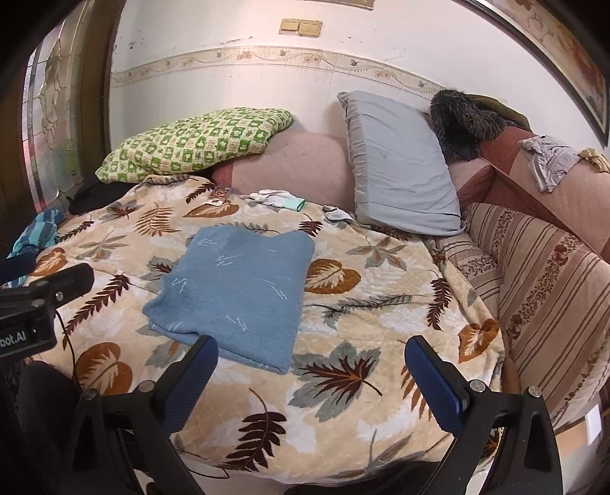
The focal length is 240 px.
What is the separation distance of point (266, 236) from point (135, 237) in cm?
35.0

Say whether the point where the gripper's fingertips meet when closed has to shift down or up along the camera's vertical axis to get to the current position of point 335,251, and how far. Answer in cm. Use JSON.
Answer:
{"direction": "up", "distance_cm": 7.5}

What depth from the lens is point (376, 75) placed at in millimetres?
698

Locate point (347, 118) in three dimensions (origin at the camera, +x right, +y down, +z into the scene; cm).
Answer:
(14.0, -53.7, 71.4)

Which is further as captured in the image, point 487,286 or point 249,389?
point 487,286

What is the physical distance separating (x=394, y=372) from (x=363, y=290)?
19.9cm

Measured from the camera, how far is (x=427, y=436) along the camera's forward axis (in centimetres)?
25.9

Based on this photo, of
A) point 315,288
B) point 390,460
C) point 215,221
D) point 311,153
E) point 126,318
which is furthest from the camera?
point 311,153

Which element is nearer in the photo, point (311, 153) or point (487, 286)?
point (487, 286)

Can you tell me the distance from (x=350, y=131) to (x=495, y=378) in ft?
2.67

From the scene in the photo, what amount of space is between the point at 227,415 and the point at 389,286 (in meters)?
0.42

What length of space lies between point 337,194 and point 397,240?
24.8 cm

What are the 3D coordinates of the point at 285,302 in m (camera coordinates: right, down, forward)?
(-0.038, 0.057, 0.377)

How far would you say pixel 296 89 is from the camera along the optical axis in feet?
2.55

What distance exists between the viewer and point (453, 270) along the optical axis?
0.56 m

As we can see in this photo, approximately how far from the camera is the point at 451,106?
0.60m

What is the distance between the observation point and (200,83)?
755 millimetres

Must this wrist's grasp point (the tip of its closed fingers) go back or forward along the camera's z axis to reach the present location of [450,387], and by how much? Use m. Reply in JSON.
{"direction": "back", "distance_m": 0.061}

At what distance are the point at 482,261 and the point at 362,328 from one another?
1.493 ft

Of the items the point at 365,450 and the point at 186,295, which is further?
the point at 186,295

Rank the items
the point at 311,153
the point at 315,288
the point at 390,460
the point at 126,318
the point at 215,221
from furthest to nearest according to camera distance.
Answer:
the point at 311,153 > the point at 215,221 > the point at 315,288 > the point at 126,318 > the point at 390,460

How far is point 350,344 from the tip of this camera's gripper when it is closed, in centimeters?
28.0

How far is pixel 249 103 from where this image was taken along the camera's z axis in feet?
2.72

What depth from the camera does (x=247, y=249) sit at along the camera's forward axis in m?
0.46

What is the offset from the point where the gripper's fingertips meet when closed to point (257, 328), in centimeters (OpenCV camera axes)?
(-7.5, 5.2, 19.9)

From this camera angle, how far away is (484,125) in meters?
0.55

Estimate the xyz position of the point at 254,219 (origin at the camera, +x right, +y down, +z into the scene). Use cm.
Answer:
(-15.3, -13.4, 63.2)
